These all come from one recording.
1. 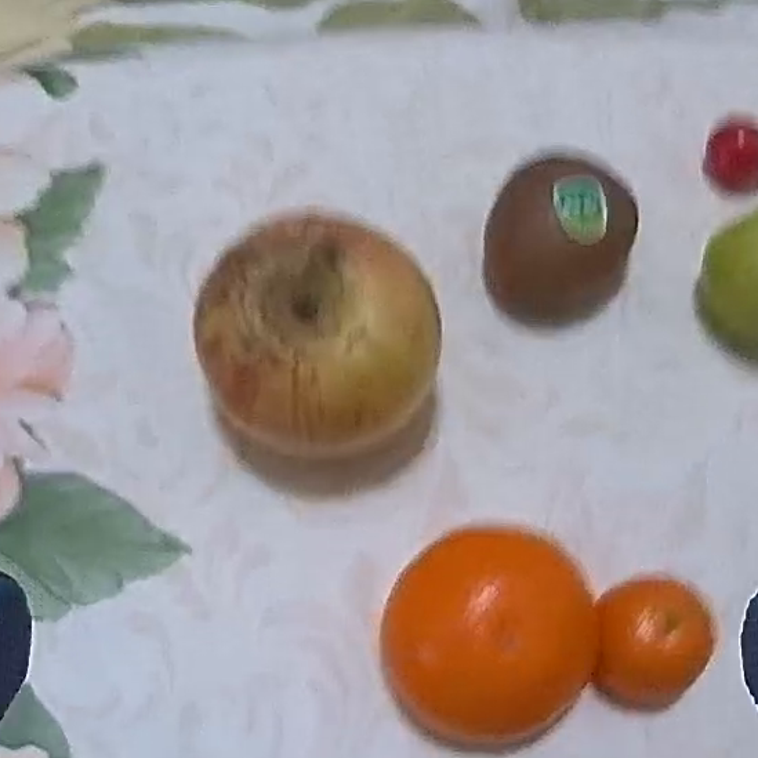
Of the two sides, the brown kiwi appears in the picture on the right.
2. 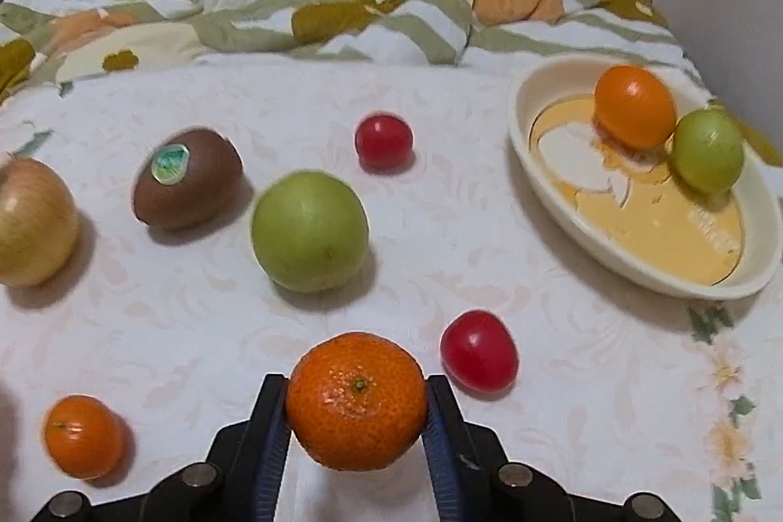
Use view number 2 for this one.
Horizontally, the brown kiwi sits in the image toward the left.
